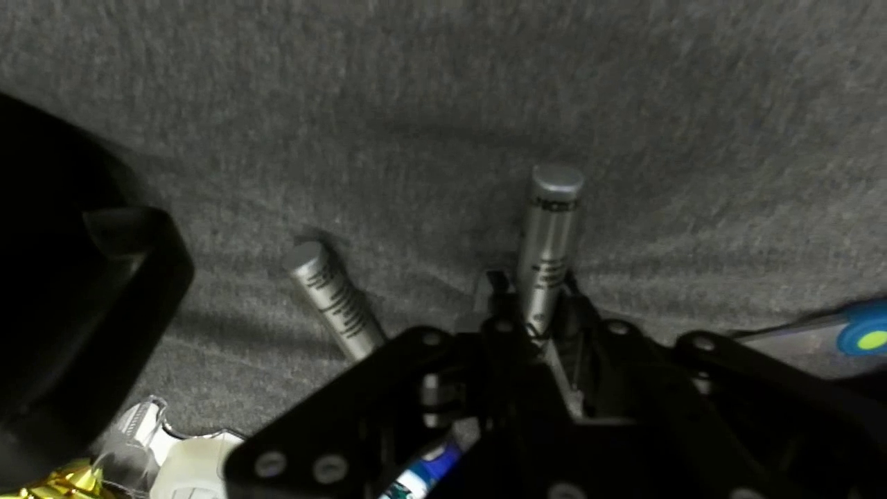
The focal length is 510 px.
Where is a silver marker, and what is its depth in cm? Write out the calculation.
Location: (558, 181)
Edge pixels: (521, 247), (572, 255)
Span in the image = sqrt((572 - 521)**2 + (255 - 247)**2) = 52 px
Actual span ~ 1.4 cm
Distance = focal length * actual span / span in the image = 510 * 1.4 / 52 = 13.7 cm
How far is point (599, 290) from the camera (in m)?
0.18
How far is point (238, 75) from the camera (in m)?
0.13
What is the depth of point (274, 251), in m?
0.17
